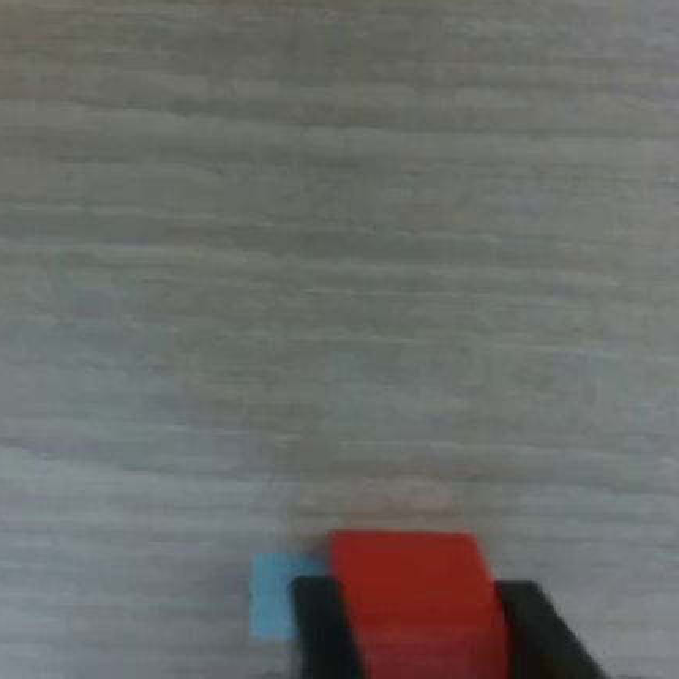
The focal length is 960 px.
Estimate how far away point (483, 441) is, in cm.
16.4
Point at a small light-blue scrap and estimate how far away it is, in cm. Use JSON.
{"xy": [272, 619], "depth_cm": 16.2}
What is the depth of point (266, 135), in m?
0.146
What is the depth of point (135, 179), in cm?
14.9
